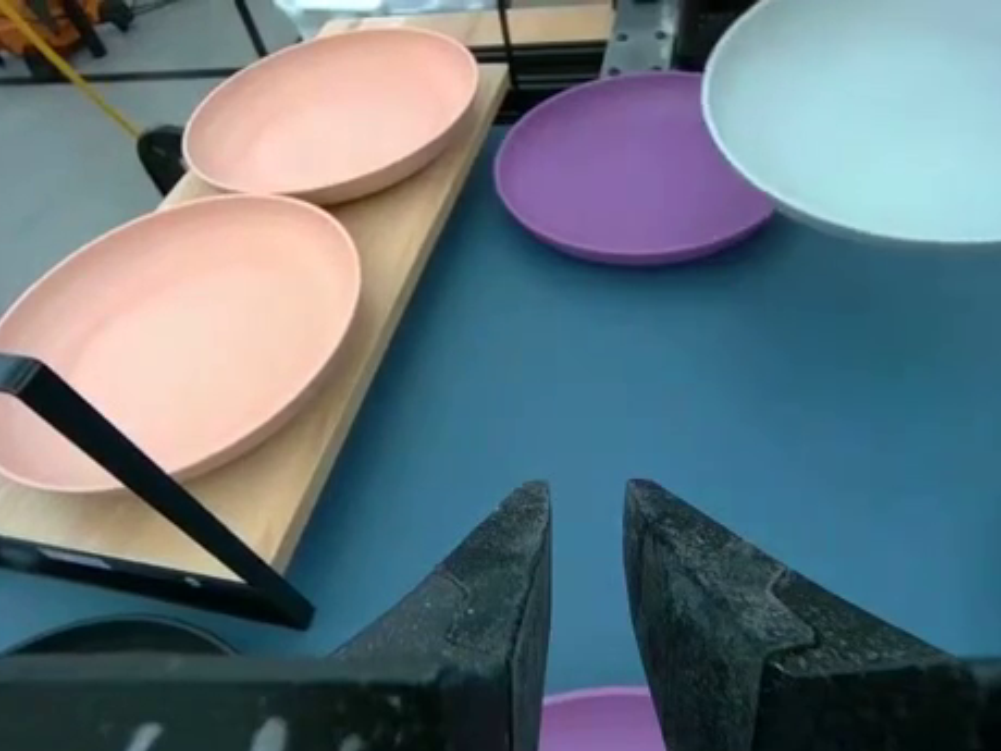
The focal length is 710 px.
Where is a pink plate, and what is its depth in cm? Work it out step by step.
Position in the image: (327, 122)
Edges: (190, 167), (477, 71)
Span in the image = sqrt((477 - 190)^2 + (167 - 71)^2) = 303 px
True span: about 19.3 cm
Distance = focal length * true span / span in the image = 710 * 19.3 / 303 = 45.2 cm
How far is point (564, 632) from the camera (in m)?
0.298
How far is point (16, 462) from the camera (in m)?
0.313
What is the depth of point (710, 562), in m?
0.076
